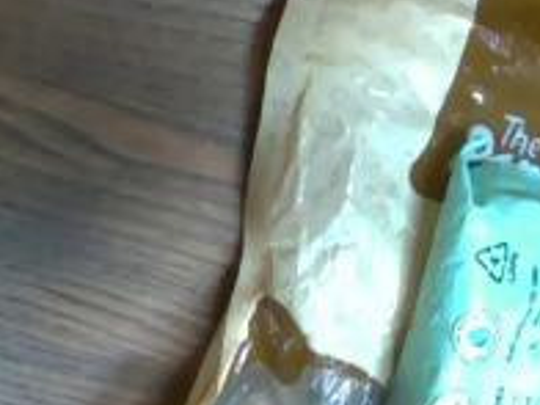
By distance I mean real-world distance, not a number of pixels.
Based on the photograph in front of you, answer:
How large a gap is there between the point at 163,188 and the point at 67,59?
43 millimetres

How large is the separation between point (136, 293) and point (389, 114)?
86 millimetres

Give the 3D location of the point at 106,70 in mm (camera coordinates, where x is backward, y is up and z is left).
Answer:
(-225, 34, 42)

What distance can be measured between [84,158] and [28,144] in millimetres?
15

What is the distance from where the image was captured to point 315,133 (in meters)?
0.22

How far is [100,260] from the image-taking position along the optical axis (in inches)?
9.58

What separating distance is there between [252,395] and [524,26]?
0.375 ft

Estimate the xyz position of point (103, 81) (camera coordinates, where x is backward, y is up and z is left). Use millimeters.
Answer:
(-226, 31, 43)

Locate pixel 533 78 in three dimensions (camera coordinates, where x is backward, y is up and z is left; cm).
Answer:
(-22.6, 3.1, -6.3)

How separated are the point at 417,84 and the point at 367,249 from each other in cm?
4.1

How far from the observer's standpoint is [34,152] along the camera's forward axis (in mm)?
230

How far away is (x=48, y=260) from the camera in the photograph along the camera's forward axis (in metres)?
0.24

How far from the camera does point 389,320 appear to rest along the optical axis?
221 mm

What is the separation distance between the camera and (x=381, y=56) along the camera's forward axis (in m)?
0.21

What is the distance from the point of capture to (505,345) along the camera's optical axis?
0.702ft

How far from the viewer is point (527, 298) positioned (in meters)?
0.21

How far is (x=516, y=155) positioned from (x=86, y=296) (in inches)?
4.65

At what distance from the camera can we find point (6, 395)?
0.25m
